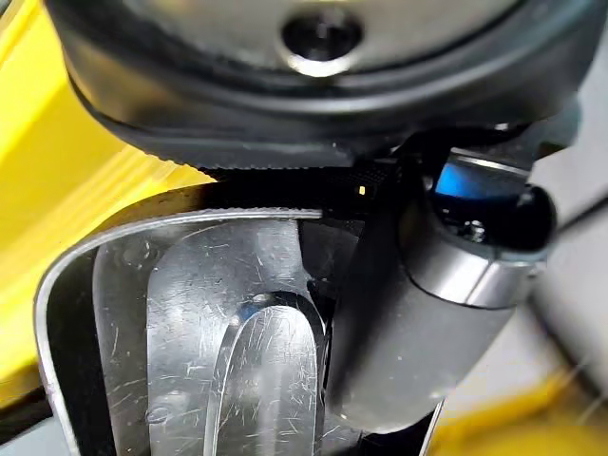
Query: Which one is deeper in the image, the spot at pixel (433, 261) or the spot at pixel (281, 340)? Reply in plain English.
Result: In terms of distance to the camera, between the spot at pixel (281, 340) and the spot at pixel (433, 261) the larger belongs to the spot at pixel (281, 340).
Query: Which one is deeper in the image, the spot at pixel (221, 281) or the spot at pixel (460, 84)? Reply in plain English.
Result: In terms of distance to the camera, between the spot at pixel (460, 84) and the spot at pixel (221, 281) the larger belongs to the spot at pixel (221, 281).
Query: Which one is deeper in the image, the spot at pixel (363, 254) or the spot at pixel (268, 345)? Reply in plain English.
Result: In terms of distance to the camera, between the spot at pixel (268, 345) and the spot at pixel (363, 254) the larger belongs to the spot at pixel (268, 345).
